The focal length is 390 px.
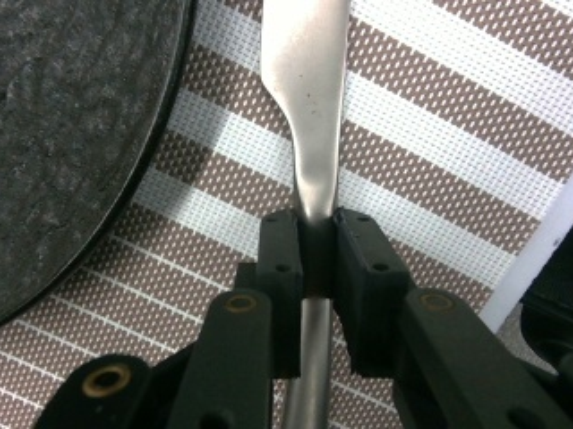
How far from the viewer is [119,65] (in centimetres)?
9.4

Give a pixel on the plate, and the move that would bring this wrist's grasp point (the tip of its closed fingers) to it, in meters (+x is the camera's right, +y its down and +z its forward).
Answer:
[18,152], offset (-0.081, -0.023, -0.011)

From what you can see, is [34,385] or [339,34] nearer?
[339,34]

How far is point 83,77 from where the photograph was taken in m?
0.10

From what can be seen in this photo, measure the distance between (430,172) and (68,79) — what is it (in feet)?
0.34

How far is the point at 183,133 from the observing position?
0.380 ft

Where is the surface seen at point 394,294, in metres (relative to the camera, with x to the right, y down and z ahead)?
(0.020, 0.015, 0.073)

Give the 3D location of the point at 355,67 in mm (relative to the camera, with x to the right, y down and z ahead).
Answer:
(19, -42, 110)

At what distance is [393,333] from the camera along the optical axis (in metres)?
0.07

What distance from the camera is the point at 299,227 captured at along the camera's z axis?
0.10 m

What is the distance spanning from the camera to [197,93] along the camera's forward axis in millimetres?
113

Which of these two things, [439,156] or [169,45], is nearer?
[169,45]

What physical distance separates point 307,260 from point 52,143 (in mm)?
73

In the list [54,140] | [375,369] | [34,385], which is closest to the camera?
[375,369]

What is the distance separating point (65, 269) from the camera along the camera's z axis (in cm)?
10.0

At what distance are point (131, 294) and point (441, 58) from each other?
0.389ft

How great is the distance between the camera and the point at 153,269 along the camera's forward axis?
125 millimetres

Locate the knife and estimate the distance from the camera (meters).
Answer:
(308, 99), 0.089 meters

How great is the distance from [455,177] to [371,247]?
49 mm
